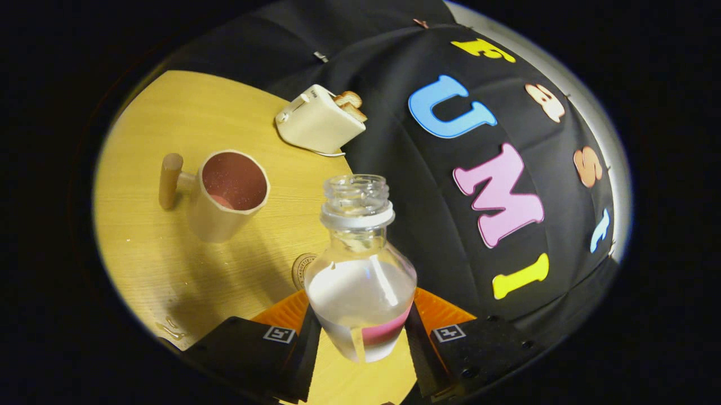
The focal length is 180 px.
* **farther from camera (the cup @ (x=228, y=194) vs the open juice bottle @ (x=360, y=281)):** cup
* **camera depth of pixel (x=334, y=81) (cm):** 72.2
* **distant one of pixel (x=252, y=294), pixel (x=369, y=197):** pixel (x=252, y=294)
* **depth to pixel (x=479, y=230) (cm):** 57.9
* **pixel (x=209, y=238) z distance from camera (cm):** 16.3
